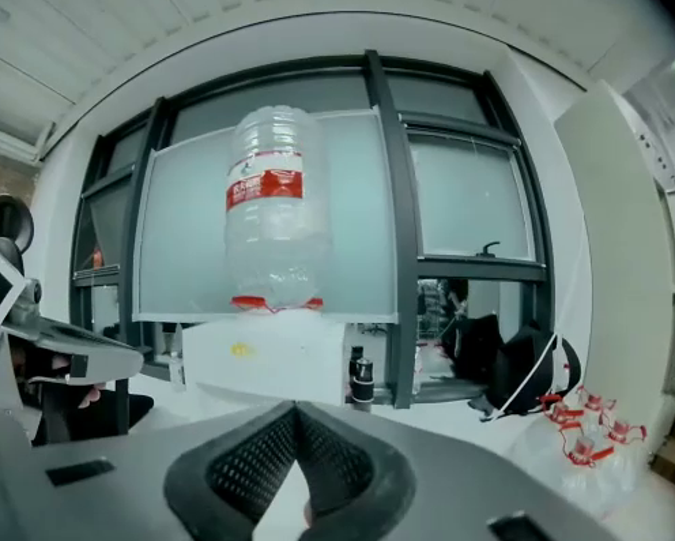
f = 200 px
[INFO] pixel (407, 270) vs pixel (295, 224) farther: Pixel (407, 270).
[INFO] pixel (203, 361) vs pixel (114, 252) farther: Pixel (114, 252).
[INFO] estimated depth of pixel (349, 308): 0.938 metres.
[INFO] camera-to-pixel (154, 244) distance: 0.970 metres.
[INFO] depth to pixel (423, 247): 0.964 metres.
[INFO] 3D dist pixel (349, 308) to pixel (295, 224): 0.647 metres.
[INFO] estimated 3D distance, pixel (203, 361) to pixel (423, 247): 0.964 metres.
